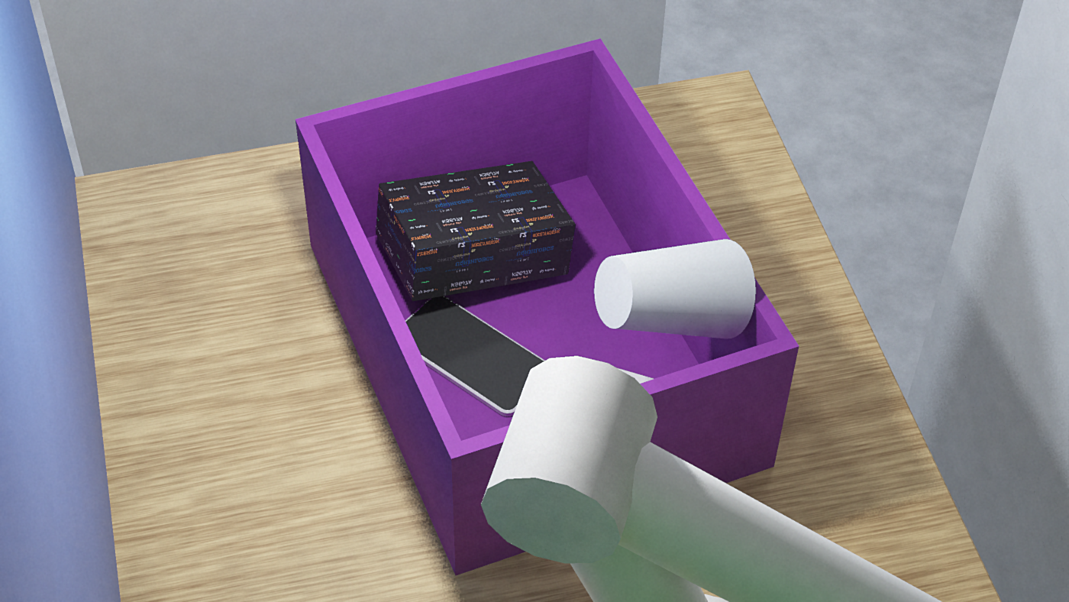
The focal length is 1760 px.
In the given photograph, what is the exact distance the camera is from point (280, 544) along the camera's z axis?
58.87 inches

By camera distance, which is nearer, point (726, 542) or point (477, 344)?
point (726, 542)

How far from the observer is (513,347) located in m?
1.62

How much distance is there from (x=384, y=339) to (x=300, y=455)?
15.4cm

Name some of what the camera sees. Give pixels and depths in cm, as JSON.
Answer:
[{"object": "box", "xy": [473, 230], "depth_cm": 161.2}]

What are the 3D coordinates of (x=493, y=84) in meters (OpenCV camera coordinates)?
(-0.038, -0.201, 1.633)

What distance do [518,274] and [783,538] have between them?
55.0 centimetres

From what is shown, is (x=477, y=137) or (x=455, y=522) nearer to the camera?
(x=455, y=522)

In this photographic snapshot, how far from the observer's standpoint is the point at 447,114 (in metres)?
1.64

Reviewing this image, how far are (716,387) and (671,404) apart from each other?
0.04m

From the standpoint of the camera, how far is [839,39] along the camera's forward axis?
3299 mm

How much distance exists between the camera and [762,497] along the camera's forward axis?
5.030ft

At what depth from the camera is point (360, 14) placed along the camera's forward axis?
6.892ft

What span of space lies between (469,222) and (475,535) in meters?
0.32

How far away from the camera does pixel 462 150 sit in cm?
168.1

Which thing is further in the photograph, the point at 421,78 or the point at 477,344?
the point at 421,78

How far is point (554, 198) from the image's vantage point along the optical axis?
5.462 feet

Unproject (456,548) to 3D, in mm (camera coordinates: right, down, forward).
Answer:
(-64, 203, 1447)
